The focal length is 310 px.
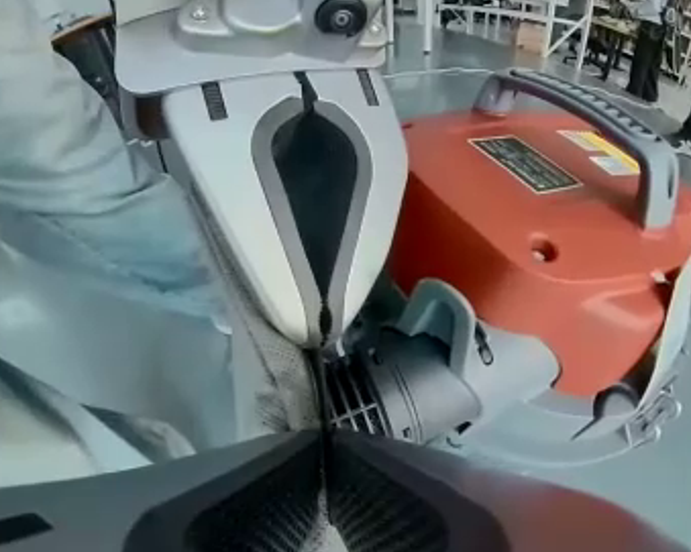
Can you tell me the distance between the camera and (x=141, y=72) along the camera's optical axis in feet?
0.279

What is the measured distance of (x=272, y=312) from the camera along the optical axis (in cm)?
11.3

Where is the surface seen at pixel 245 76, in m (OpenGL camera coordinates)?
(-0.037, 0.075, -0.100)

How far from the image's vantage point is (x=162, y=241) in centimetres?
37.7

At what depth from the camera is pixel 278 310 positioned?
0.373 feet

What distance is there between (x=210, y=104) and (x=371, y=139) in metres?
0.065

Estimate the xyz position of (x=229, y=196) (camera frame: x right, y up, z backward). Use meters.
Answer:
(-0.042, 0.029, -0.104)

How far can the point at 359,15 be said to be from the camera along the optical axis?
0.096 meters

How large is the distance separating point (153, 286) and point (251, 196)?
0.382 m

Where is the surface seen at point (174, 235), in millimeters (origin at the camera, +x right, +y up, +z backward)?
(-234, 56, -383)

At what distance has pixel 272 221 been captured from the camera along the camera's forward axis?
0.110 meters

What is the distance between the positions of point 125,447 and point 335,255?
0.319 m

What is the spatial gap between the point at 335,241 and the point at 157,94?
0.295ft

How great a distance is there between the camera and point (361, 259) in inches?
4.96

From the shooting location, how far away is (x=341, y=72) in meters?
0.114

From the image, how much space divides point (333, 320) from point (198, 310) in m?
0.403

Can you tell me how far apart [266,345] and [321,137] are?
0.089m

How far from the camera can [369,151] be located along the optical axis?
0.401 ft
